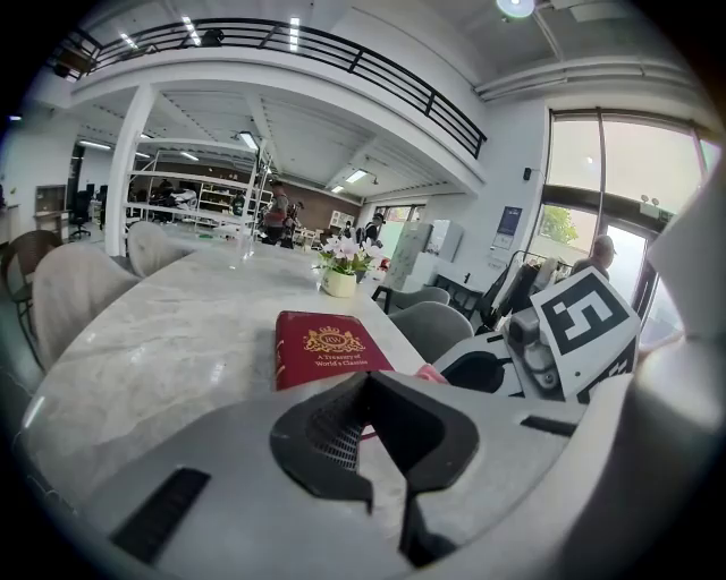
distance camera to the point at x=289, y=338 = 24 cm.
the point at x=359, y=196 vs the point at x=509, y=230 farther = The point at x=359, y=196.
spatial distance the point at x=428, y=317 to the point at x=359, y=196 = 532 cm.
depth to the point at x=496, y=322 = 197 cm.
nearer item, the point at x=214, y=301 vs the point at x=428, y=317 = The point at x=214, y=301.
